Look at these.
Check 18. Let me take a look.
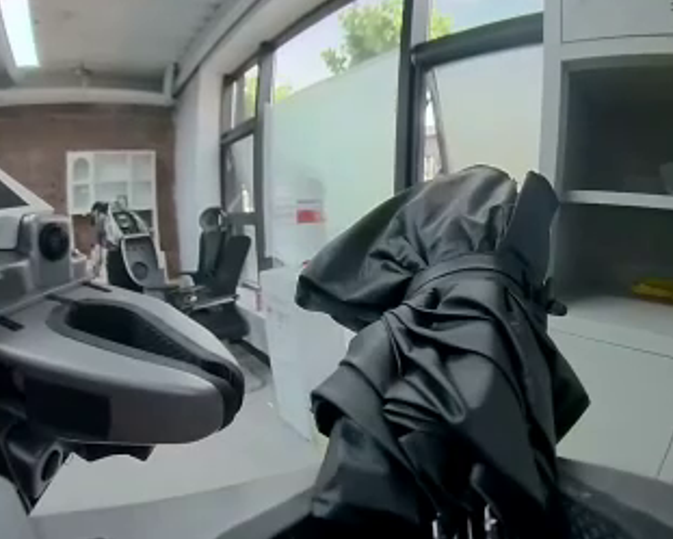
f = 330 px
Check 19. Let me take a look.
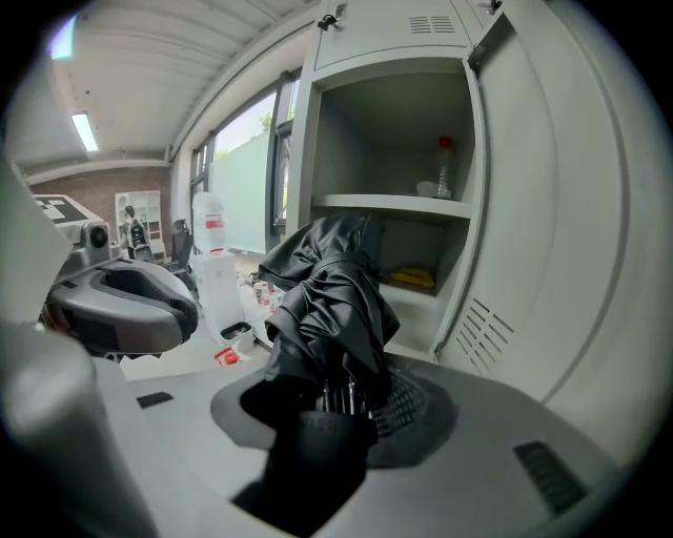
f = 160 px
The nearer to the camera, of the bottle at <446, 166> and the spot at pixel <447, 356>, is the spot at pixel <447, 356>.
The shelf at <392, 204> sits 23 cm from the camera.
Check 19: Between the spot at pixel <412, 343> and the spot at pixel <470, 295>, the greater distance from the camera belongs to the spot at pixel <412, 343>.
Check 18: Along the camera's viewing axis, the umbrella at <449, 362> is 9 cm out.
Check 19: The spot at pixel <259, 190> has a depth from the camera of 132 cm.
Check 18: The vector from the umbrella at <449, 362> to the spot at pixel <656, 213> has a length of 86 cm.
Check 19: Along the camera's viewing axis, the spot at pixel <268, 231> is 127 cm out.
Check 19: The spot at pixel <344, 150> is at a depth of 33 cm.
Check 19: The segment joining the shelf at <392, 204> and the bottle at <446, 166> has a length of 30 cm.
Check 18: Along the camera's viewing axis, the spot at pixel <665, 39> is 25 cm out.
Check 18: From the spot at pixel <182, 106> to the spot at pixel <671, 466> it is 474 cm.
